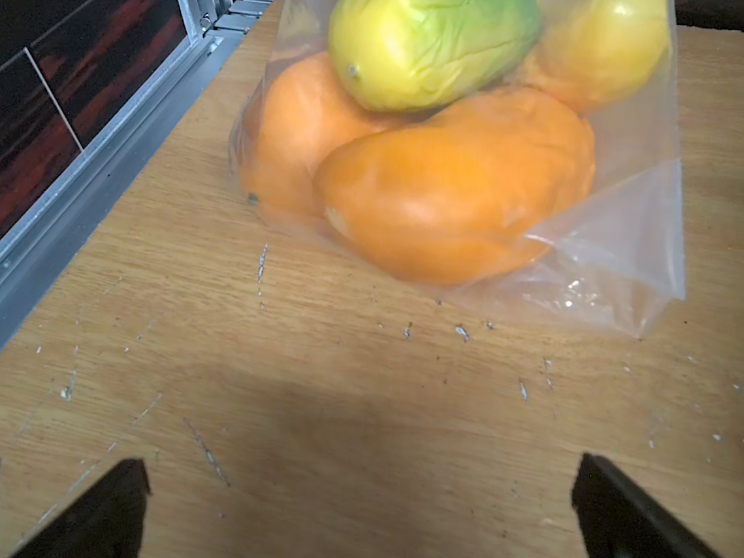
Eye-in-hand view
Q: Quick one: lateral offset from the jaws to the mango at column 431, row 32 in cm?
A: 2.7 cm right, approximately.
Q: In the image, to point at the mango at column 431, row 32, up or down for the end effector?
A: That's a move up.
Q: Quick check: fingertips to the mango at column 431, row 32, along the approach axis, how far in cm?
A: 10.2 cm more.
